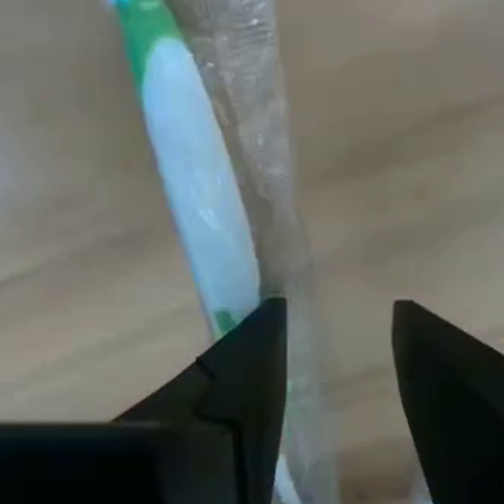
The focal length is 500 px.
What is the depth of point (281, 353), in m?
0.093
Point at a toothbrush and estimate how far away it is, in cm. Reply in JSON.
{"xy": [194, 165], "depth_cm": 8.3}
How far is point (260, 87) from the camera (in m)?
0.081
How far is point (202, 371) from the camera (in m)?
0.072
